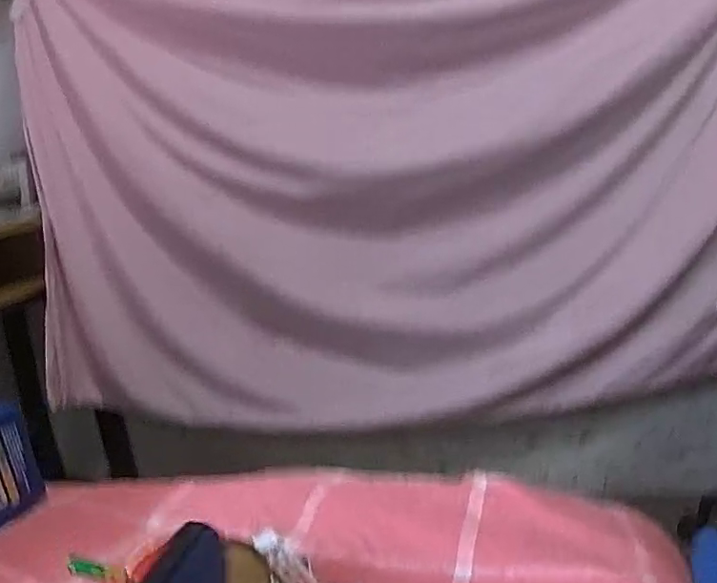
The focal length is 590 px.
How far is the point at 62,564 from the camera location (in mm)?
303

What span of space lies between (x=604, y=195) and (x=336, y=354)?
1.905ft

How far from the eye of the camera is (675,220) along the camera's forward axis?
92.2cm

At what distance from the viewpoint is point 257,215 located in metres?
1.11

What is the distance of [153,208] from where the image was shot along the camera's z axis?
114.2cm

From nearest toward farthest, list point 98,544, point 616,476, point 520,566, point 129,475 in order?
point 520,566, point 98,544, point 616,476, point 129,475

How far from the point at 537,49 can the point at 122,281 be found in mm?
928

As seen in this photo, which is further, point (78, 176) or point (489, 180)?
point (78, 176)

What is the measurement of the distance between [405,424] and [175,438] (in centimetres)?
60.3

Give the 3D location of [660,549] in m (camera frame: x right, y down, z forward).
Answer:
(0.185, 0.158, 0.303)

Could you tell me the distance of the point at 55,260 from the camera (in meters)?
1.15

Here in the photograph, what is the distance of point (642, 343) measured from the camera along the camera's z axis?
968mm

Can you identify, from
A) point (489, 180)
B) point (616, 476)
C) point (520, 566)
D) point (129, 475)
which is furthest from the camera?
point (129, 475)

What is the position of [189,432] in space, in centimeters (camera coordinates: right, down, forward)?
(-41.3, 32.4, 134.0)

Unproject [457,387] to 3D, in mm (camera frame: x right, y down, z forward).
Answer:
(182, 178, 1067)

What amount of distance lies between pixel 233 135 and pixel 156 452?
79.5 centimetres

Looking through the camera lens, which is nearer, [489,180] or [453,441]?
[489,180]

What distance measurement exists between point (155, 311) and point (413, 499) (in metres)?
0.93

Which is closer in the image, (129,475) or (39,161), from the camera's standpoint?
(39,161)

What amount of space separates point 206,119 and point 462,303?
61.2 cm

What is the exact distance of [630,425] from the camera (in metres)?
1.08

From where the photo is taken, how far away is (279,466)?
4.265 ft

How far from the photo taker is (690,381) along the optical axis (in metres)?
0.98
